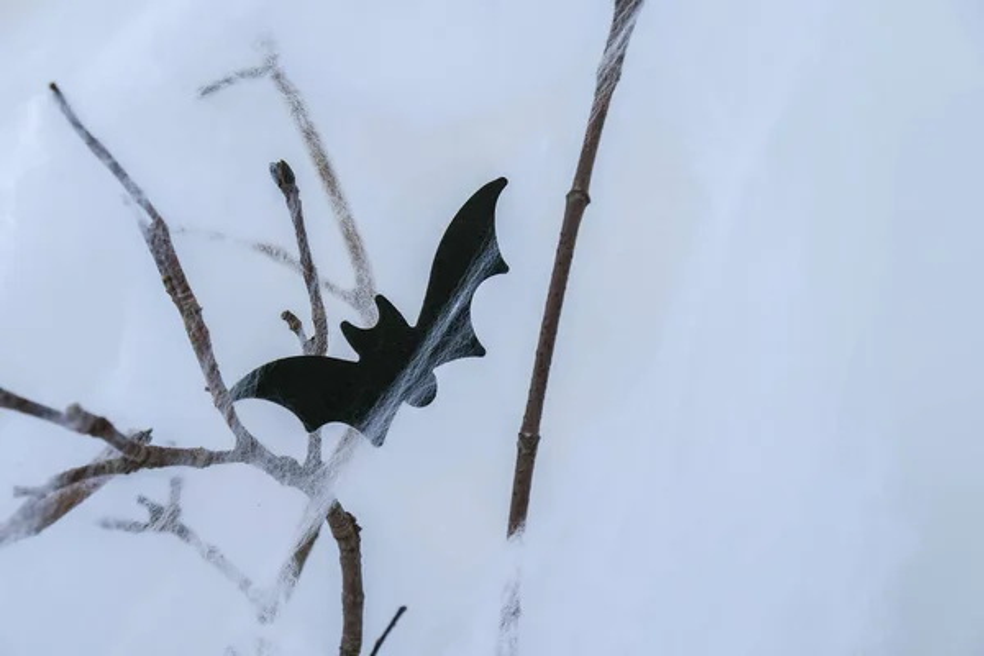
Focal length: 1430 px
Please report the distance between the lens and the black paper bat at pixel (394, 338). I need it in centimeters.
That's 46.9 centimeters.
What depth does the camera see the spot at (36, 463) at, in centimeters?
It's roughly 48.3 centimeters from the lens.
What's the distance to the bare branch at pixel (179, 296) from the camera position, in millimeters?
427 millimeters from the camera.
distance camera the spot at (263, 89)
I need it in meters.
Estimated at 0.504 meters.
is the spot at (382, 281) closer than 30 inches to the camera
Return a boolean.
true
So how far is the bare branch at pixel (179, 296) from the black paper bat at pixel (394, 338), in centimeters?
That's roughly 7.6 centimeters.
